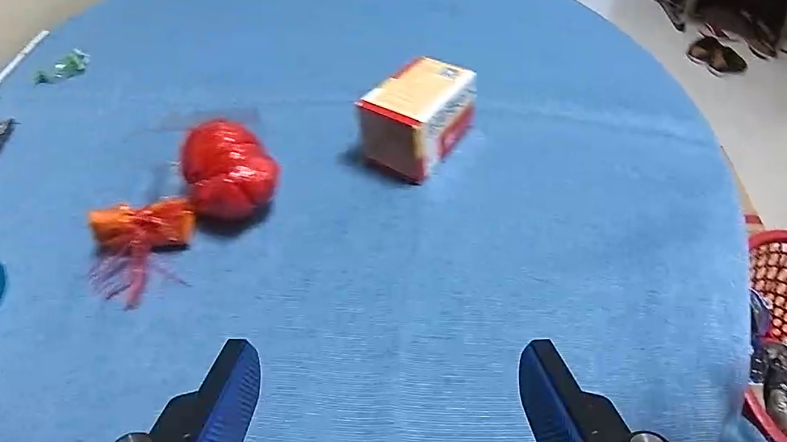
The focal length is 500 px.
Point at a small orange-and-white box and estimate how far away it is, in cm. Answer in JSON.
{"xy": [416, 113], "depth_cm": 30.6}
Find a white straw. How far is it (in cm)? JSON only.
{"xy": [43, 33], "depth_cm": 57.6}
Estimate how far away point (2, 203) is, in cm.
33.7
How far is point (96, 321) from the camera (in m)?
0.264
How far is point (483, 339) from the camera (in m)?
0.255
